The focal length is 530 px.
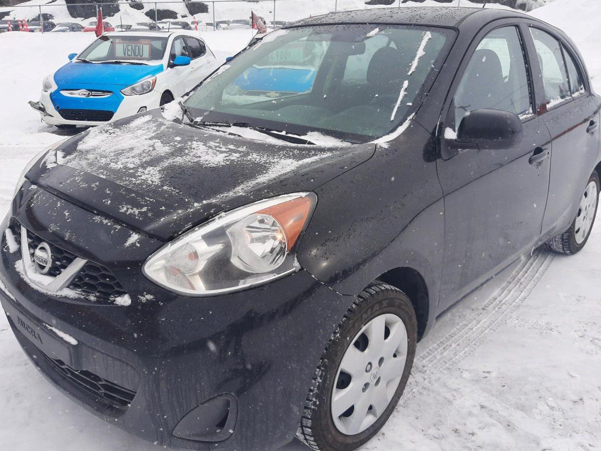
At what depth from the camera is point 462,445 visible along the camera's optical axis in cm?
218

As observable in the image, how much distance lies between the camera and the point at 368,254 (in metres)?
1.91

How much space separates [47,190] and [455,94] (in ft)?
5.91

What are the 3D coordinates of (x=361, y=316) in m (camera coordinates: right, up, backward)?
(0.22, -0.33, -1.91)

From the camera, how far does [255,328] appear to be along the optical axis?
166 centimetres

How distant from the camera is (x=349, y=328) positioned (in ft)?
6.14

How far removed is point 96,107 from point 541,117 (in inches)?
250

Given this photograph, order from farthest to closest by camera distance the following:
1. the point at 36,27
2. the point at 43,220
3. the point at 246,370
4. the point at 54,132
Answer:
the point at 36,27 → the point at 54,132 → the point at 43,220 → the point at 246,370

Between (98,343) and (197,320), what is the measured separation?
1.17 feet

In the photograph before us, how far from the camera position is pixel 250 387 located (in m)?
1.70

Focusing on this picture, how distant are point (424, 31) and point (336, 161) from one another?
3.56 feet

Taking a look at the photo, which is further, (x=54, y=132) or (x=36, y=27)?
(x=36, y=27)

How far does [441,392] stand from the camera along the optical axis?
2492mm

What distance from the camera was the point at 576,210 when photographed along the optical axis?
3761 mm

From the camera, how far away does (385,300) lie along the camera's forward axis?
2.01 m

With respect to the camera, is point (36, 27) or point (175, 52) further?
point (36, 27)

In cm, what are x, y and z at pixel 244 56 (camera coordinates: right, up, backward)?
(-35, 107, -336)

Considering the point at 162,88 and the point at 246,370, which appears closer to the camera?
the point at 246,370

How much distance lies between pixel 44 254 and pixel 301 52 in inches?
76.5

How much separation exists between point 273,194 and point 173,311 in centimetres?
52

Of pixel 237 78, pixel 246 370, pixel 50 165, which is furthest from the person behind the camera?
pixel 237 78

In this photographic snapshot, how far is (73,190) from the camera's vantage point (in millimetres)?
2052

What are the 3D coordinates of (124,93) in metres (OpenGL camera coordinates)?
(-2.50, 1.87, -7.64)
